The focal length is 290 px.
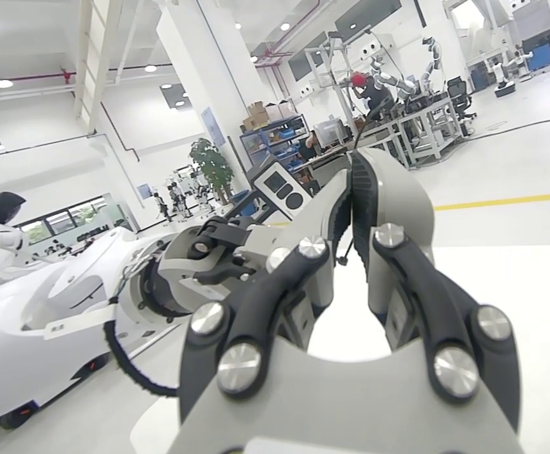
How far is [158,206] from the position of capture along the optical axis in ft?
24.80

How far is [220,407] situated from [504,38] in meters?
7.98

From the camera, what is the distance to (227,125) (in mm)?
4186

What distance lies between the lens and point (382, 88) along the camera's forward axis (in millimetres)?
3365

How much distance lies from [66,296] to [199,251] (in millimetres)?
194

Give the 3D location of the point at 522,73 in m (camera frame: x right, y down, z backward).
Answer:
(5.639, -3.462, -4.841)

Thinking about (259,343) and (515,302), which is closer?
(259,343)

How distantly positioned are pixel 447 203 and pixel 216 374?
2.75 meters

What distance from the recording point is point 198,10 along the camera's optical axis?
3834 mm

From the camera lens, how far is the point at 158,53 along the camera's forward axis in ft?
22.35

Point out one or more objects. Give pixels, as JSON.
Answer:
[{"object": "zip tie", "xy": [352, 242]}]

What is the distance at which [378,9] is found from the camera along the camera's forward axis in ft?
18.35

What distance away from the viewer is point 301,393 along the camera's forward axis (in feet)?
0.24

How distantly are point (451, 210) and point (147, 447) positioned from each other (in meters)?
2.36

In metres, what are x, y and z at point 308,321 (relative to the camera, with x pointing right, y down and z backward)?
(0.013, 0.031, -0.107)

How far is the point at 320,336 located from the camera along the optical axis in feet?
1.82

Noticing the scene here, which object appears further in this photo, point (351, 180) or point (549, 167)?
point (549, 167)

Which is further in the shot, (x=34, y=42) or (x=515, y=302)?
(x=34, y=42)
